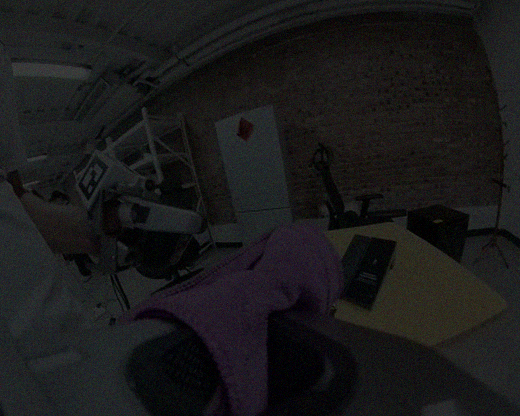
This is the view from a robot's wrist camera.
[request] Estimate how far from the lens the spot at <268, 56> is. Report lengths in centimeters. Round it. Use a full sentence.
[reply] In this image, the depth of the spot at <268, 56> is roughly 160 cm.
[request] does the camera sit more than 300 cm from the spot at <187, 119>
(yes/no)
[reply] no
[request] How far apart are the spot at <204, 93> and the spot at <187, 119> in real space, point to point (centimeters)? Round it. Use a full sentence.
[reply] The 3D distance between the spot at <204, 93> and the spot at <187, 119> comes to 40 cm.
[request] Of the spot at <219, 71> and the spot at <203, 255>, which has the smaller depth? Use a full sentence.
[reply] Between the spot at <219, 71> and the spot at <203, 255>, the lens is nearest to the spot at <219, 71>.
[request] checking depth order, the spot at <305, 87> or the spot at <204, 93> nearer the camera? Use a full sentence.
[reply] For the spot at <305, 87> versus the spot at <204, 93>, closer to the camera is the spot at <305, 87>.
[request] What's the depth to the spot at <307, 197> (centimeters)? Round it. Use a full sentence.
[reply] Looking through the camera, the spot at <307, 197> is about 191 cm away.
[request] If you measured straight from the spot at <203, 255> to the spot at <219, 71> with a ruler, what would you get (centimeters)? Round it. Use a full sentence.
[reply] In the real scene, the spot at <203, 255> and the spot at <219, 71> are separated by 229 cm, point to point.
